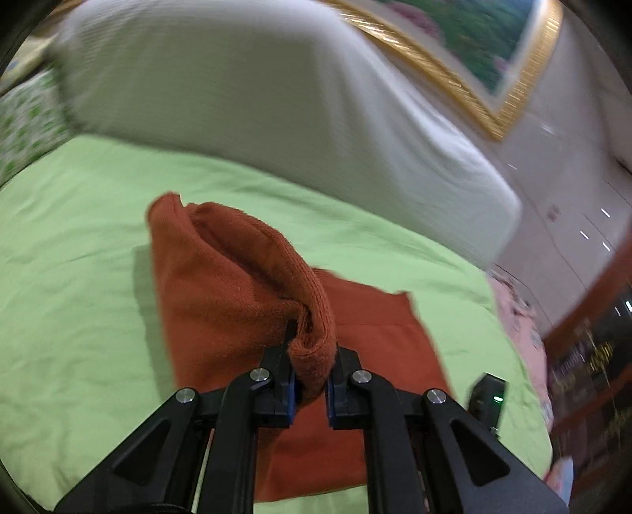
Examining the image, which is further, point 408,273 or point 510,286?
point 510,286

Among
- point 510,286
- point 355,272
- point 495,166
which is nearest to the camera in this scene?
point 355,272

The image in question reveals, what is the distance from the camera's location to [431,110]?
0.475m

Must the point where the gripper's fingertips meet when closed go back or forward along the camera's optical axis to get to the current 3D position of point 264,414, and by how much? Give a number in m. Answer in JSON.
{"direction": "back", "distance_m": 0.069}

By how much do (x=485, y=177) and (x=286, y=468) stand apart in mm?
835

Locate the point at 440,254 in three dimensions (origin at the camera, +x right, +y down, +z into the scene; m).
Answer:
(0.365, -0.030, 0.621)

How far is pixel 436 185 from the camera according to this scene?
54.2 cm

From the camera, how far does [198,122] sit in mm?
341

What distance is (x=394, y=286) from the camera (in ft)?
1.480

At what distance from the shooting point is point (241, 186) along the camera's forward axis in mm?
401

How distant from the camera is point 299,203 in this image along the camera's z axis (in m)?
0.448

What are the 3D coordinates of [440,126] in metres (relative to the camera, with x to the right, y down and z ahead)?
(0.332, -0.356, 0.486)

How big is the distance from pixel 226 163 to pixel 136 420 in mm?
417

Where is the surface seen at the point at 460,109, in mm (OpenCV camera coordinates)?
(476, -497, 551)

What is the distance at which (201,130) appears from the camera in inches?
13.93

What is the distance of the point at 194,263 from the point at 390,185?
493mm

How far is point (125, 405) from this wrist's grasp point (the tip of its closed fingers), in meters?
0.197

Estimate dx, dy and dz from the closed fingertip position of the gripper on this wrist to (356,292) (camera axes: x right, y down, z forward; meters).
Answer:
(0.071, 0.008, 0.249)

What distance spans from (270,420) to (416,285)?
1.589ft

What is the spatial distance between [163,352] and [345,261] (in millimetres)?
320

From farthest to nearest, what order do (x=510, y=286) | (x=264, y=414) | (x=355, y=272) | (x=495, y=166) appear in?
(x=510, y=286)
(x=495, y=166)
(x=355, y=272)
(x=264, y=414)

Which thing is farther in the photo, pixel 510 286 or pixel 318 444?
pixel 510 286

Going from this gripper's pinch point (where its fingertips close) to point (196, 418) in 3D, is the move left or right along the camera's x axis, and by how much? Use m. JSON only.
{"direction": "left", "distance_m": 0.035}

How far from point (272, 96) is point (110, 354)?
441 mm

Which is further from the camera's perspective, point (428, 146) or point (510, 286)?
point (510, 286)

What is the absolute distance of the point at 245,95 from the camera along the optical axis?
0.330 meters

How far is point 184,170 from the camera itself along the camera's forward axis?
36.0 cm
